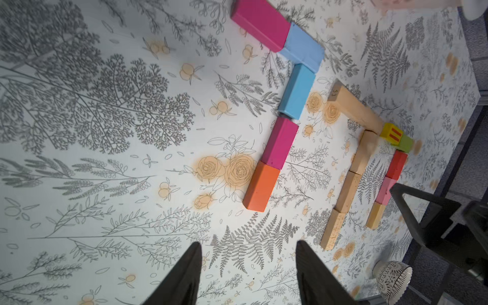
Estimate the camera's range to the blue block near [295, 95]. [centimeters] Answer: 21.5
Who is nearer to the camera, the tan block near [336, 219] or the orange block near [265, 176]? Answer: orange block
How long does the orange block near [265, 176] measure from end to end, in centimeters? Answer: 5.9
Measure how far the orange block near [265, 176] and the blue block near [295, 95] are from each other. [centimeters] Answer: 10.2
